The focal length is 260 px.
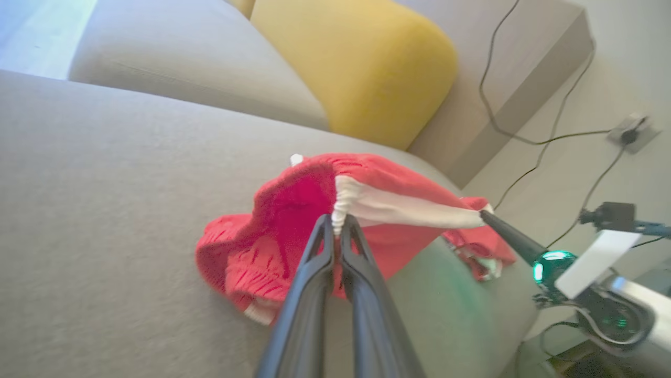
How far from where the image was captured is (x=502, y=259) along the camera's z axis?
1.497ft

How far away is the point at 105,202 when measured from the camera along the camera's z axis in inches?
7.35

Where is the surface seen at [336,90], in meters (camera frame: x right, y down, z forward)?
(0.003, -0.340, 0.793)

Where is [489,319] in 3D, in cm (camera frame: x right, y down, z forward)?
(21.6, 16.8, 35.5)

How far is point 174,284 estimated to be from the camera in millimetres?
172

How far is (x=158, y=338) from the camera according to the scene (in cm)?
14.8

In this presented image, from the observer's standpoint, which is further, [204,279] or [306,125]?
[306,125]

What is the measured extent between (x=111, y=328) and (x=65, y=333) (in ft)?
0.07

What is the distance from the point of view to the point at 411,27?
2.127ft

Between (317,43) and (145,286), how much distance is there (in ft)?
3.08

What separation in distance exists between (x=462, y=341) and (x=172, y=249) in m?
0.32

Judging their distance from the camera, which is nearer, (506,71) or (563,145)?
(506,71)

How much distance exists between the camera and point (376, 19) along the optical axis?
0.71m

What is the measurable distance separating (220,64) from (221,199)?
1.536ft

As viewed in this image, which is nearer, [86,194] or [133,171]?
[86,194]

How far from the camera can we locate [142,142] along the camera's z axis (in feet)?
0.82

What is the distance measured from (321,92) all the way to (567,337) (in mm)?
996

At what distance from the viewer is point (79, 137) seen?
21.8 cm

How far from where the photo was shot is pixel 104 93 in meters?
0.28

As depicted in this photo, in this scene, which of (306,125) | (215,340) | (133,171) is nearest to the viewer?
(215,340)

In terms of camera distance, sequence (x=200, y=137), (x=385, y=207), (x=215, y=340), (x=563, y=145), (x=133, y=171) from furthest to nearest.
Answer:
1. (x=563, y=145)
2. (x=200, y=137)
3. (x=133, y=171)
4. (x=215, y=340)
5. (x=385, y=207)

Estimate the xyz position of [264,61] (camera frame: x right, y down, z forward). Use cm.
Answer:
(-21.1, -40.9, 74.9)

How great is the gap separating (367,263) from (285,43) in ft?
3.89
